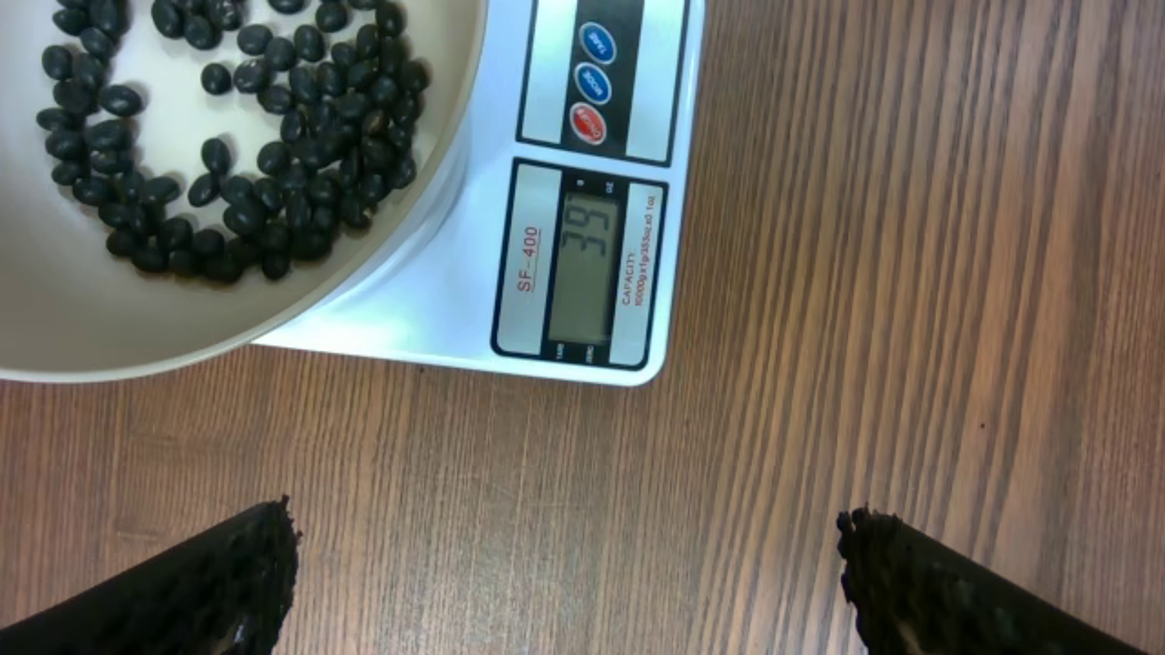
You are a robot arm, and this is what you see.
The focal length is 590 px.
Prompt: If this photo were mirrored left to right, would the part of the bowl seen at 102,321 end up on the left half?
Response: no

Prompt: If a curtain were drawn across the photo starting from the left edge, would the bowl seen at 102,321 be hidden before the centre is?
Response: yes

